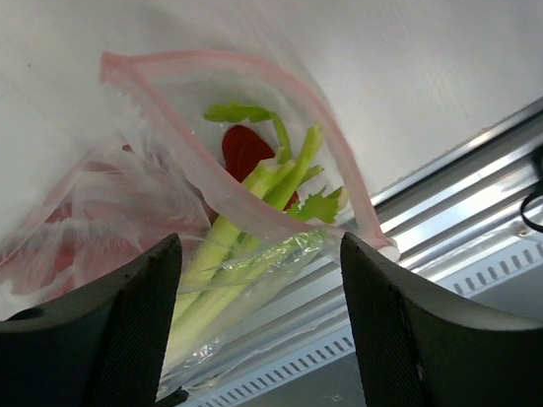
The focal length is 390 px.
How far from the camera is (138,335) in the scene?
9.7 cm

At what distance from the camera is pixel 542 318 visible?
0.398 m

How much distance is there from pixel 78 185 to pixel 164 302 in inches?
8.85

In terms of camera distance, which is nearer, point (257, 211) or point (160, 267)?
point (160, 267)

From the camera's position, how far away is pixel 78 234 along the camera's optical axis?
0.321 meters

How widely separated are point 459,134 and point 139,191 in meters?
0.254

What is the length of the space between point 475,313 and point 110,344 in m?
0.074

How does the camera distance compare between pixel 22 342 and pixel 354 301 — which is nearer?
pixel 22 342

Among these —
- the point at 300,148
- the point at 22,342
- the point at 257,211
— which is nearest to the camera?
the point at 22,342

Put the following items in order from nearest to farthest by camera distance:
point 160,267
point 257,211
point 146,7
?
1. point 160,267
2. point 257,211
3. point 146,7

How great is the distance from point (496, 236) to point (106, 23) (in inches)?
14.01

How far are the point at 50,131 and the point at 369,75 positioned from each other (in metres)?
0.237

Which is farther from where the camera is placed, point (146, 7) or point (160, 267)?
point (146, 7)

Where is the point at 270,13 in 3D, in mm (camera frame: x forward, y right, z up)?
(245, -1, 125)

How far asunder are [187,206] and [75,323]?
236 millimetres

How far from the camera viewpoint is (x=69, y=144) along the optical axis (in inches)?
11.25

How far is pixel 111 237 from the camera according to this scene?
0.317m

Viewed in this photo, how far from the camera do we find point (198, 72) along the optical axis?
0.859ft

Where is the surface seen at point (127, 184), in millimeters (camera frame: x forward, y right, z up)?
(301, -114, 15)

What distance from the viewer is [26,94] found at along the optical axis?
0.266 meters

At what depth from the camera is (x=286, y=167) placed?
9.44 inches

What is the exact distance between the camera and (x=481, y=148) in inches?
11.86

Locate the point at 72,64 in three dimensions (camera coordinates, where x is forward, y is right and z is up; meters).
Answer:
(0.257, -0.138, 0.096)
